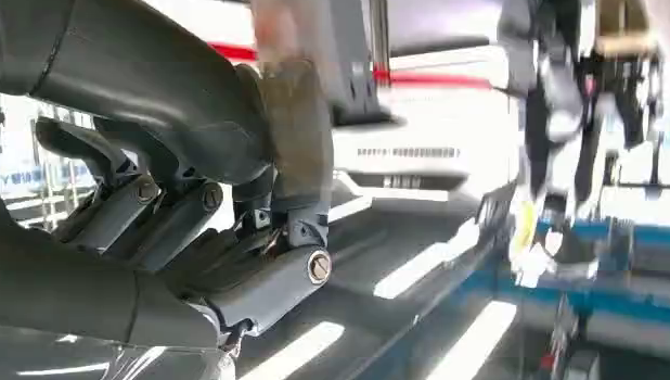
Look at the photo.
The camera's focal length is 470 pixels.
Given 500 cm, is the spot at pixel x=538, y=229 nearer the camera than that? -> Yes
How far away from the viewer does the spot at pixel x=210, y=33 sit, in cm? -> About 374.3 cm
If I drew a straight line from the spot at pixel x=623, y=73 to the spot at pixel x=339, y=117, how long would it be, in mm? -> About 3705 mm
